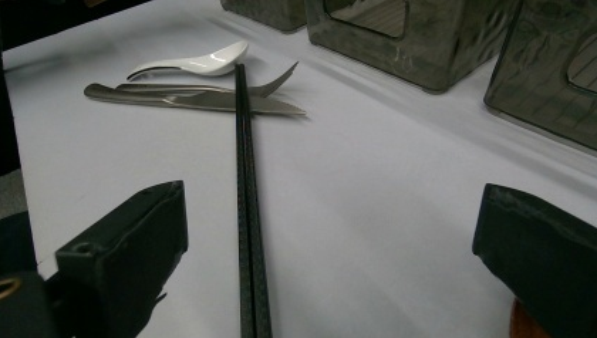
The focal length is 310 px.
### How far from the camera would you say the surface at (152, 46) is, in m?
0.365 m.

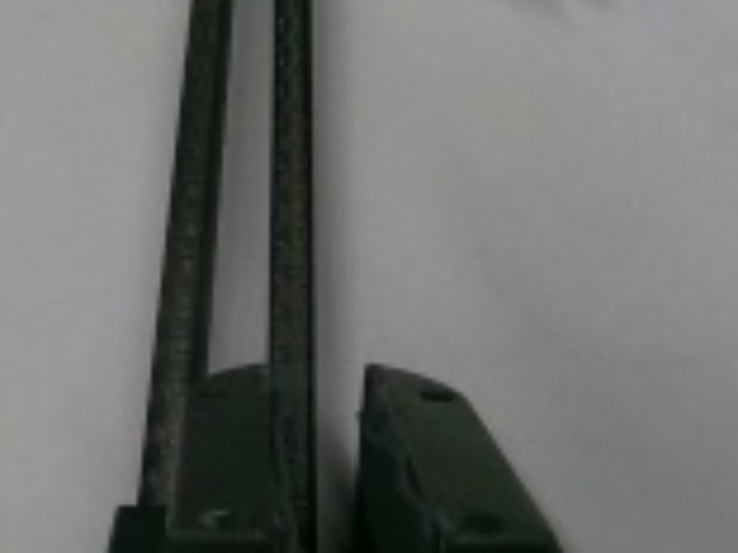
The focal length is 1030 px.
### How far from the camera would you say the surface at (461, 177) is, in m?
0.134 m.

